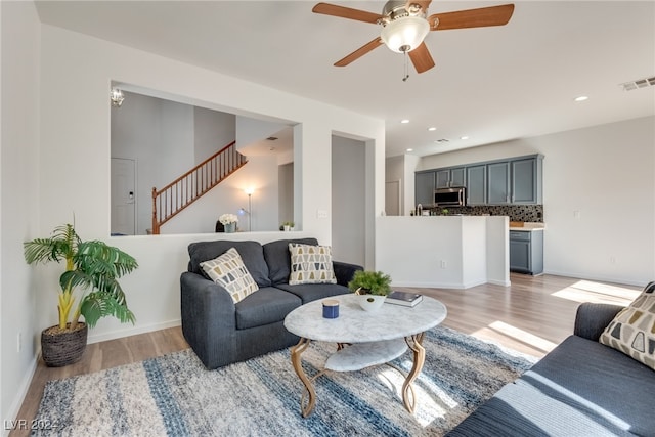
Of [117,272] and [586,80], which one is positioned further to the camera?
[586,80]

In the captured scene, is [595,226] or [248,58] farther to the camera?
[595,226]

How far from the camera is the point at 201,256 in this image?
285 centimetres

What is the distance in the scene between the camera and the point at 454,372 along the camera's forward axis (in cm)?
222

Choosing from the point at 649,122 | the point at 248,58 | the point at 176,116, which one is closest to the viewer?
the point at 248,58

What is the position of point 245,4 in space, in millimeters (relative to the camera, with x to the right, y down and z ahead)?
(-604, -1569, 2295)

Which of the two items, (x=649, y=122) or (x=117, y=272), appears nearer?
(x=117, y=272)

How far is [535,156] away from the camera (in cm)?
583

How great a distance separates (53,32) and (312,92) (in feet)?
8.12

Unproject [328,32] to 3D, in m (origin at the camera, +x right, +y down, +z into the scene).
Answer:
(0.00, -1.57, 2.64)

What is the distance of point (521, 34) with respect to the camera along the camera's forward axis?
2658mm

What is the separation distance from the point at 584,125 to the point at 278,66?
5368 mm

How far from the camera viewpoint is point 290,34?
2.67 metres

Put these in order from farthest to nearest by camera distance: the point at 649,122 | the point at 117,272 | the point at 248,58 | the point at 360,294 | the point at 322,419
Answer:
the point at 649,122
the point at 248,58
the point at 117,272
the point at 360,294
the point at 322,419

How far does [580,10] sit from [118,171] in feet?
24.4

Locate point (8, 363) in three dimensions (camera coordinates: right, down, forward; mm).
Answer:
(-1757, 801, 1724)

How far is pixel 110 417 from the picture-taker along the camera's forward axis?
5.73 ft

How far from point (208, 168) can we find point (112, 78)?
4.19 meters

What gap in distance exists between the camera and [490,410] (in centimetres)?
117

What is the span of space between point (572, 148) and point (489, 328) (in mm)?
4421

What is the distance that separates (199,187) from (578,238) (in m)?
7.41

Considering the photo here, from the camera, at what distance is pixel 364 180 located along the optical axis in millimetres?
5441

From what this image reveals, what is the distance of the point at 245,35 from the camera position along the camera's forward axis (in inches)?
106
